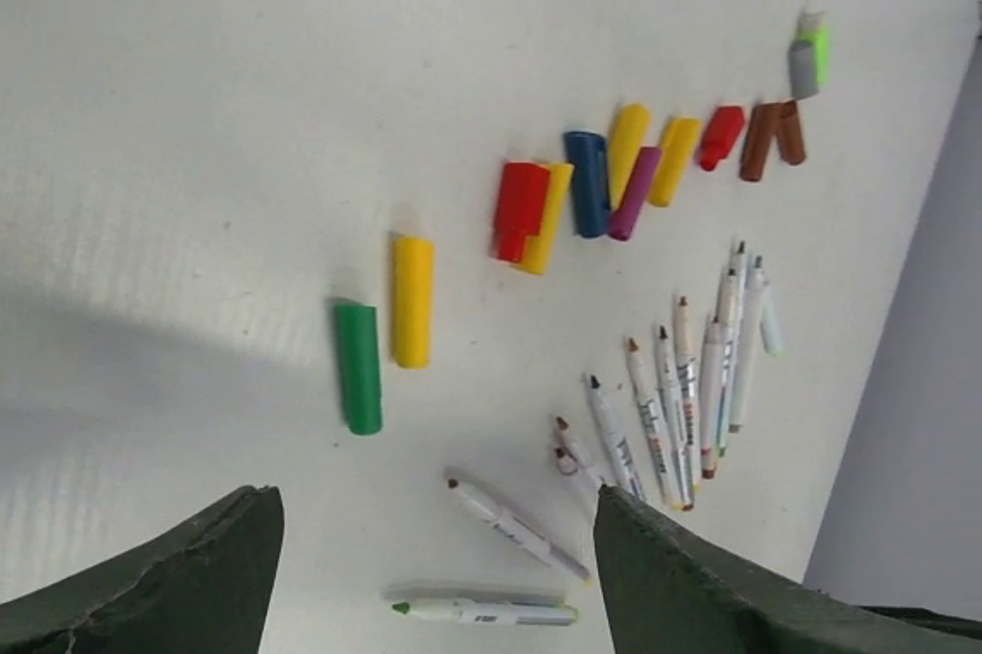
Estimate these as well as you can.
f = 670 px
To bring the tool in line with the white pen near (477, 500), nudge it right.
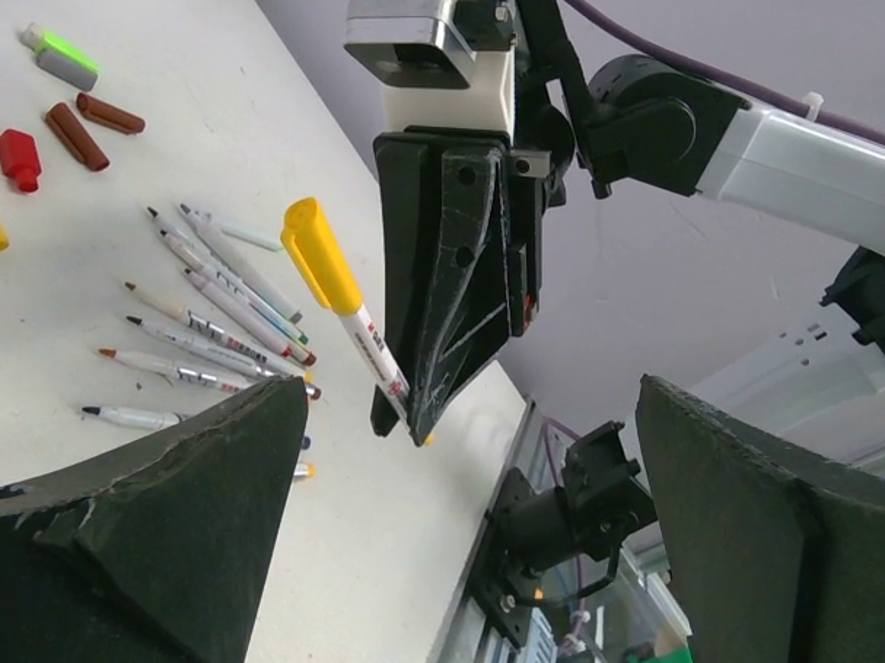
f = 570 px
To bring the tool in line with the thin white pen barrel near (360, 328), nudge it left.
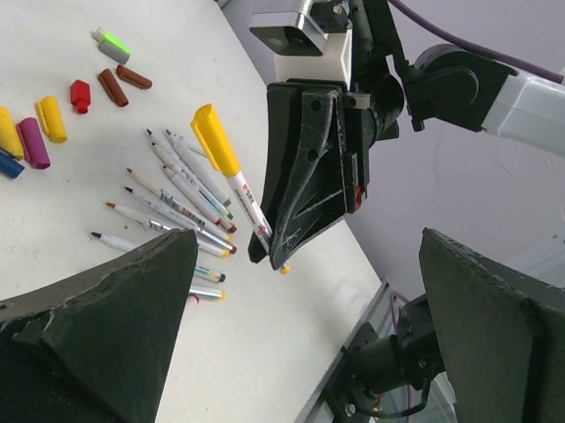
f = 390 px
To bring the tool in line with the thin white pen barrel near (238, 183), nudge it left.
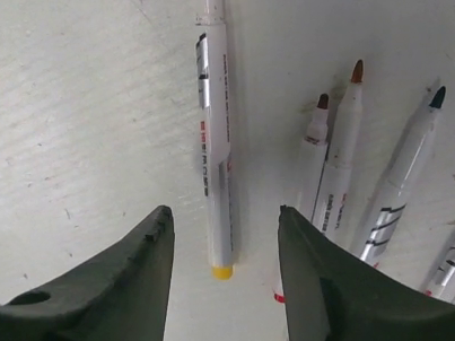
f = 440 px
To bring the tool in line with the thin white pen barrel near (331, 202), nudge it right.
